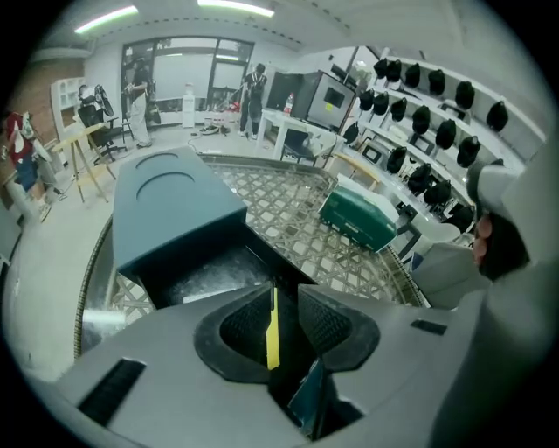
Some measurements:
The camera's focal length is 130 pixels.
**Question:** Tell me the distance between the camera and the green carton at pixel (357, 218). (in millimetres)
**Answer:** 244

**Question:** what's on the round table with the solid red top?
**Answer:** the table top isn't solid red, it has a woven lattice pattern

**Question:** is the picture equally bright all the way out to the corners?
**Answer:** no, the corners are black

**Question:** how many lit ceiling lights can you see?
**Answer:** there are two lit ceiling lights.

